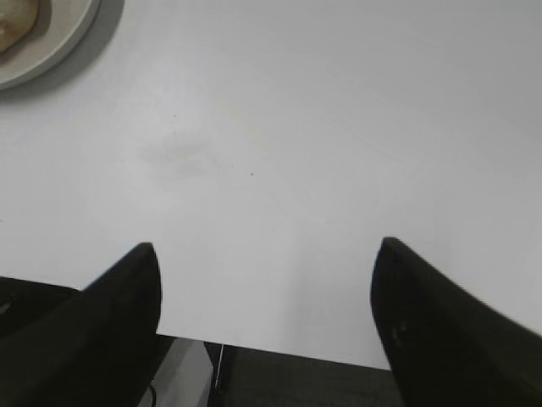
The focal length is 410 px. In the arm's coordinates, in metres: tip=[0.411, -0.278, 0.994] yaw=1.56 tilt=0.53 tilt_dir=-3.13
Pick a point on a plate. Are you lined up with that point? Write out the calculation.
Plate: pixel (59, 43)
Where the gripper would land: (268, 248)
Error right in the picture ≈ -0.149 m
Error up in the picture ≈ 0.149 m
Picture right, in the arm's axes = (cos(yaw), sin(yaw)) = (cos(1.56), sin(1.56)) = (0.011, 1.000)
Picture up, in the arm's axes = (-sin(yaw), cos(yaw)) = (-1.000, 0.011)
Move = error right · picture right + error up · picture up = -0.149 · (0.011, 1.000) + 0.149 · (-1.000, 0.011) = (-0.151, -0.147) m
New position = tip + move = (0.411, -0.278) + (-0.151, -0.147) = (0.260, -0.425) m
Length of the move = √((-0.151)² + (-0.147)²) = 0.211 m
Lined up (within 0.02 m)? 0.211 ≥ 0.02, so no
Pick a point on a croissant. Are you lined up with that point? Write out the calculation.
Croissant: pixel (13, 22)
Where the gripper would land: (268, 248)
Error right in the picture ≈ -0.191 m
Error up in the picture ≈ 0.172 m
Picture right, in the arm's axes = (cos(yaw), sin(yaw)) = (cos(1.56), sin(1.56)) = (0.011, 1.000)
Picture up, in the arm's axes = (-sin(yaw), cos(yaw)) = (-1.000, 0.011)
Move = error right · picture right + error up · picture up = -0.191 · (0.011, 1.000) + 0.172 · (-1.000, 0.011) = (-0.174, -0.189) m
New position = tip + move = (0.411, -0.278) + (-0.174, -0.189) = (0.237, -0.467) m
Length of the move = √((-0.174)² + (-0.189)²) = 0.257 m
Lined up (within 0.02 m)? 0.257 ≥ 0.02, so no
